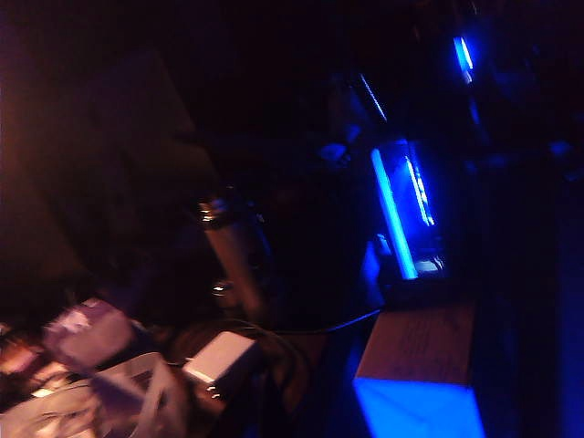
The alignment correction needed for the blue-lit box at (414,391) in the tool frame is 12 centimetres right and 27 centimetres down.
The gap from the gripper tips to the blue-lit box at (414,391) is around 35 centimetres.
